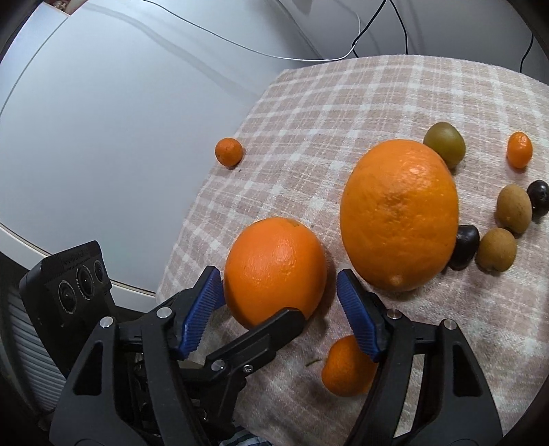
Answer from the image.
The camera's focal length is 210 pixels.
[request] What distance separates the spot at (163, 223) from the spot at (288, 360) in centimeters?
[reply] 26.9 centimetres.
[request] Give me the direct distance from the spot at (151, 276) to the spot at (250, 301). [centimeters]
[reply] 28.7 centimetres.
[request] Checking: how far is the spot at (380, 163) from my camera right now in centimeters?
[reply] 7.2 centimetres.
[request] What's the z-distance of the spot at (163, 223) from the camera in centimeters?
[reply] 29.8 centimetres.
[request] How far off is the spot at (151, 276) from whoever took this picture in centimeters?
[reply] 30.2 centimetres.
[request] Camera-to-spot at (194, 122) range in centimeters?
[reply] 28.4 centimetres.
